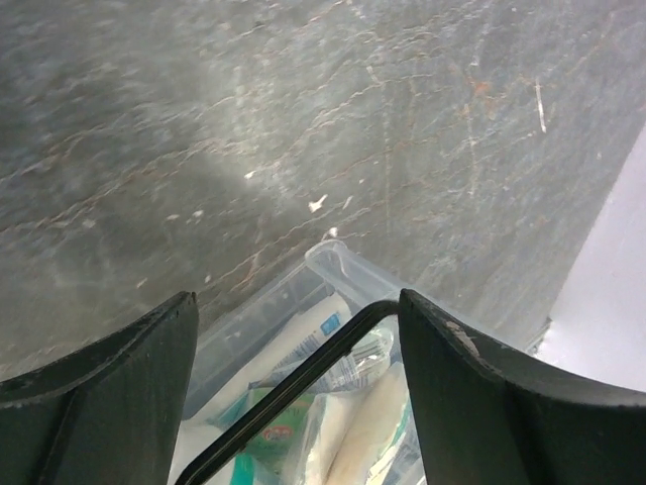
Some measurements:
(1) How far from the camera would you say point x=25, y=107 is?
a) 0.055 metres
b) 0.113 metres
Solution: b)
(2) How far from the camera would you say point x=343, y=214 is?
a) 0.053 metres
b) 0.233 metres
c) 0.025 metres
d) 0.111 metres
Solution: b)
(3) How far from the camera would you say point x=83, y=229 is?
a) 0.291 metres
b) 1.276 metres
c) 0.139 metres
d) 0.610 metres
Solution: c)
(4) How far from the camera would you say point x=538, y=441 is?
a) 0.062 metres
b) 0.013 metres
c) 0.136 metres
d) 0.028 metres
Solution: a)
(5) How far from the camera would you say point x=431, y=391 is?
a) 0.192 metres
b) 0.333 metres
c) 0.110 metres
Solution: c)
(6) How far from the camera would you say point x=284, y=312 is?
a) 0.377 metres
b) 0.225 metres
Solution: b)
